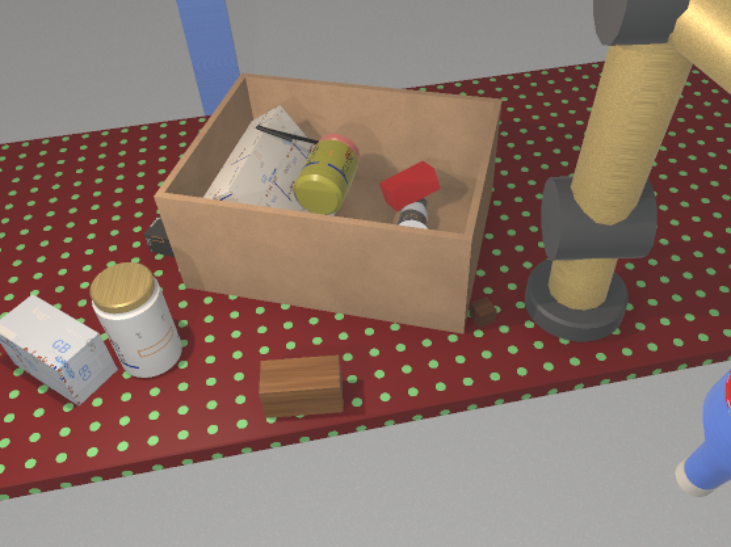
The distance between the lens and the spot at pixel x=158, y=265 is 103.1 centimetres.
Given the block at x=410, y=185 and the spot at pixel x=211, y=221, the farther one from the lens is the block at x=410, y=185.
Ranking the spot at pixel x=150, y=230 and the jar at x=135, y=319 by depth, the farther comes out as the spot at pixel x=150, y=230.
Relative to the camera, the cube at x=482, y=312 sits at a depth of 90.5 centimetres.
